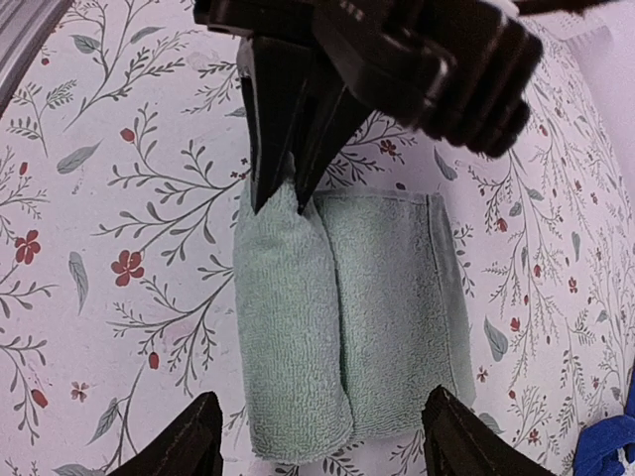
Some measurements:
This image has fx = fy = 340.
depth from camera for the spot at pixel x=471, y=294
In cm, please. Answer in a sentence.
The spot at pixel x=471, y=294 sits 21.1cm from the camera.
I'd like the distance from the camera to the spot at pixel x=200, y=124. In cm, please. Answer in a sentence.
The range from the camera to the spot at pixel x=200, y=124 is 18.5cm.
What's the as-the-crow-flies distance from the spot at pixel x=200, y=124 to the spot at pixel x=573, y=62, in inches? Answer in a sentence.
The spot at pixel x=200, y=124 and the spot at pixel x=573, y=62 are 25.0in apart.
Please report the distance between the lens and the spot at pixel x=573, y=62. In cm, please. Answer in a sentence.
The z-distance from the camera to the spot at pixel x=573, y=62 is 43.5cm.
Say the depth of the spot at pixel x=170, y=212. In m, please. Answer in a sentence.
In this image, the depth of the spot at pixel x=170, y=212 is roughly 0.166m.
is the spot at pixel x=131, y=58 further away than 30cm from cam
no
